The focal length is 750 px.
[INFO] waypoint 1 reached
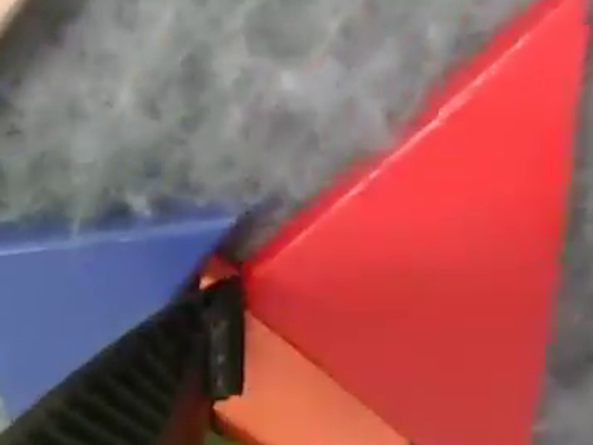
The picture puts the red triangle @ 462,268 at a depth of 11.2 cm.
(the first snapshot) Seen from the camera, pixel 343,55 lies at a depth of 10.5 cm.
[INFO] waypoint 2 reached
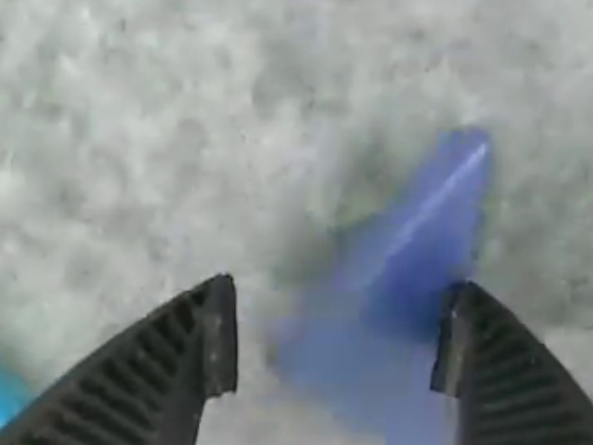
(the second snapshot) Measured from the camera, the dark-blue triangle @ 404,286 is 12.2 cm away.
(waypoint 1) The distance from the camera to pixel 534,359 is 12.0 cm.
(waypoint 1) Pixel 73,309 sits 12.0 cm from the camera.
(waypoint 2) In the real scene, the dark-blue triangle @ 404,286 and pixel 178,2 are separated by 5.6 cm, point to point.
